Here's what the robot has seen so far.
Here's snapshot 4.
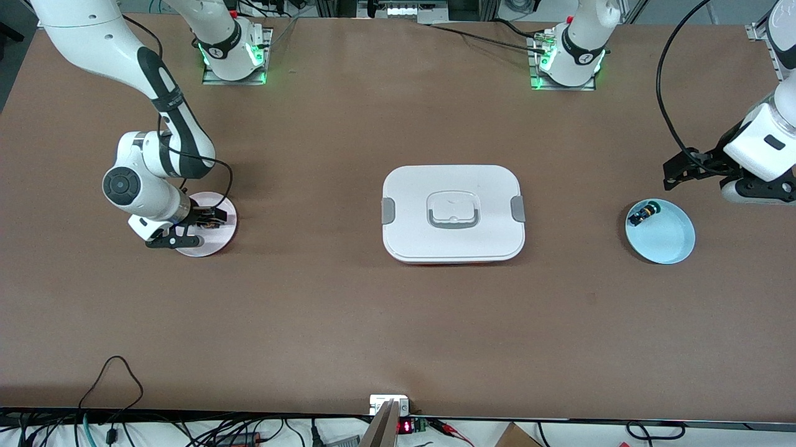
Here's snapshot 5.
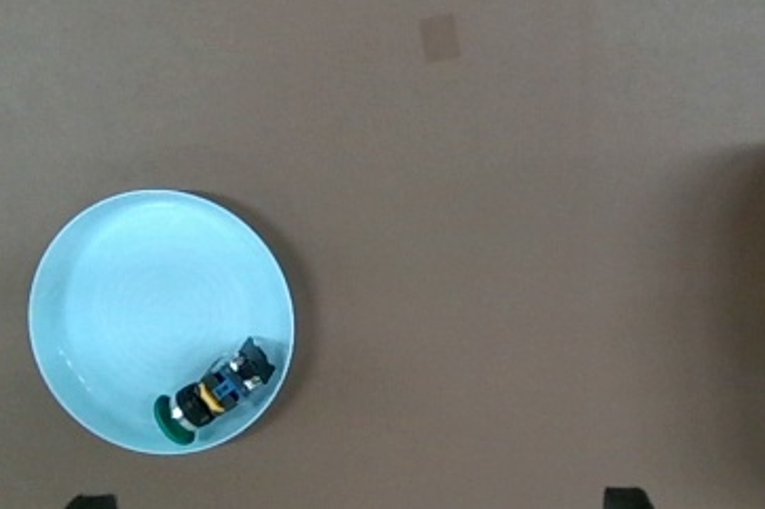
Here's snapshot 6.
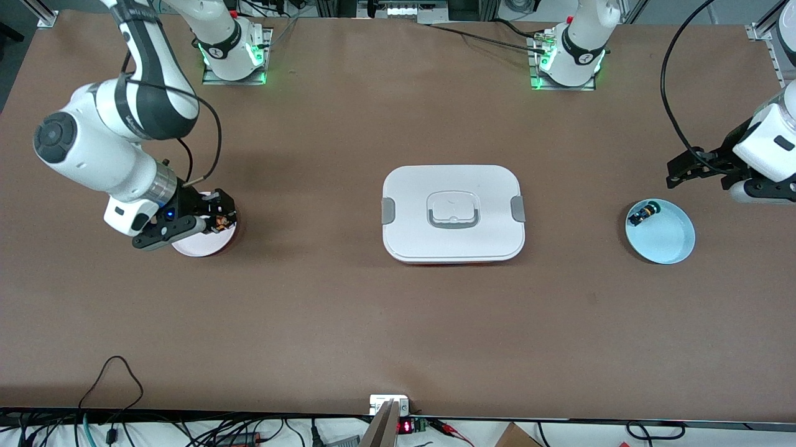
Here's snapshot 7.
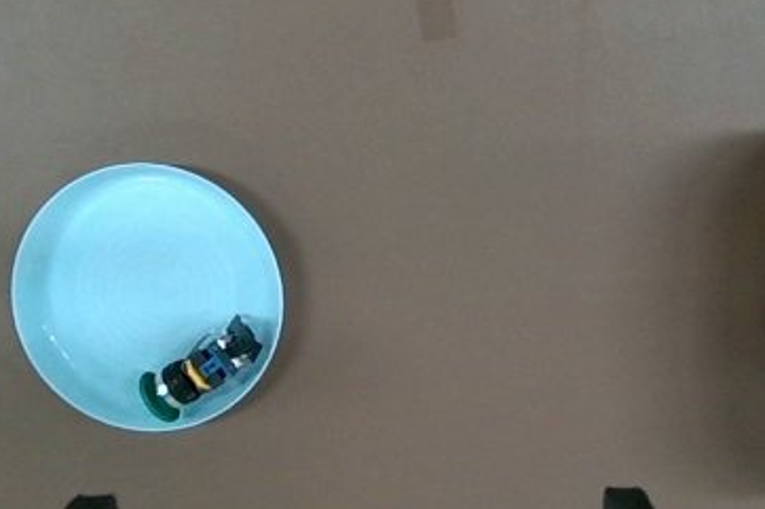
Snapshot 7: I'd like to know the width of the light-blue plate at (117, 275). Around 18.8 cm.
